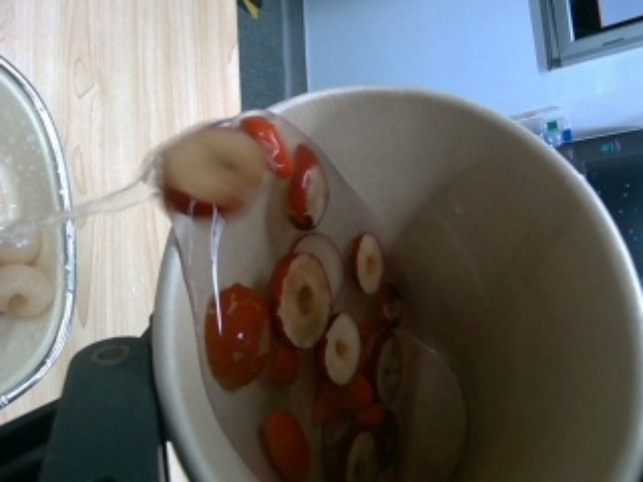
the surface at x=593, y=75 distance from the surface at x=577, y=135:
378 millimeters
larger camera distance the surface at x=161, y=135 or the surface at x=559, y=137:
the surface at x=559, y=137
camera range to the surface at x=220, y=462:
63 millimeters
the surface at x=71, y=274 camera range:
185 millimeters
